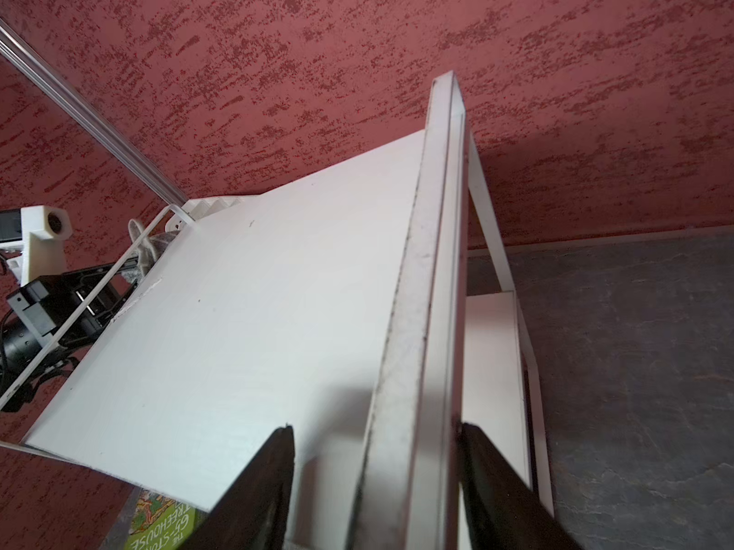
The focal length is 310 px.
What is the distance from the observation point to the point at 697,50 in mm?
293

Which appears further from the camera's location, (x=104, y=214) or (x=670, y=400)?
(x=104, y=214)

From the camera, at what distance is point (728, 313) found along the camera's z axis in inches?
13.37

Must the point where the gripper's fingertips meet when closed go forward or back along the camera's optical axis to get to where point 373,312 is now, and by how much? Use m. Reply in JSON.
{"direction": "forward", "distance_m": 0.020}

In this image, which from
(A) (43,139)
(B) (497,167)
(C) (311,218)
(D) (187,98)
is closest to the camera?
(C) (311,218)

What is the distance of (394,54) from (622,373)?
0.451 meters

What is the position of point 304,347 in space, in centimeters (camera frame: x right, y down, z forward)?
(-2.4, 2.7, 12.3)

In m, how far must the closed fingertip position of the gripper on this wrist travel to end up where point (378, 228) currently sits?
0.087

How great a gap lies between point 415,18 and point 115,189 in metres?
0.712

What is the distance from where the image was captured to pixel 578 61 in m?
0.328

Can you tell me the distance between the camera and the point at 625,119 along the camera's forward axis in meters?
0.356

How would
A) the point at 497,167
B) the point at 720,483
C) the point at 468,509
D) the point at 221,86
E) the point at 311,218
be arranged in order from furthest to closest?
the point at 221,86
the point at 497,167
the point at 720,483
the point at 311,218
the point at 468,509

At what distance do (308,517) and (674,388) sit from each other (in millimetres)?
425

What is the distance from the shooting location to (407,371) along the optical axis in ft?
0.246

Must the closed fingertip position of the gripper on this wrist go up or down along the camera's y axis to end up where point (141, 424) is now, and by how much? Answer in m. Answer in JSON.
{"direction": "down", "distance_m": 0.018}

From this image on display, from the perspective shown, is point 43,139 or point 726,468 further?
point 43,139

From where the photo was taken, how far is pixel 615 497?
0.996ft

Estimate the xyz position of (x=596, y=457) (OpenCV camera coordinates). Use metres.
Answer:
(0.244, 0.181, 0.327)

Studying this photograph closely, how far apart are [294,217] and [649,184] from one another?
476 mm

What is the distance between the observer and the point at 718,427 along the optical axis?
0.295 m

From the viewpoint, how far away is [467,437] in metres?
0.088

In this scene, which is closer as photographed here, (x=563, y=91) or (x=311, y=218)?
(x=311, y=218)

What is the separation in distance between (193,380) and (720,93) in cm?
53.0

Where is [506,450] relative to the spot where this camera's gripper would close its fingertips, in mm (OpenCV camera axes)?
(96, 67, 122)

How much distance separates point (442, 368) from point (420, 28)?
392mm

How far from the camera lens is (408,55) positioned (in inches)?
14.81

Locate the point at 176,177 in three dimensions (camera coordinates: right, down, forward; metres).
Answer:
(-0.454, -0.217, 0.739)
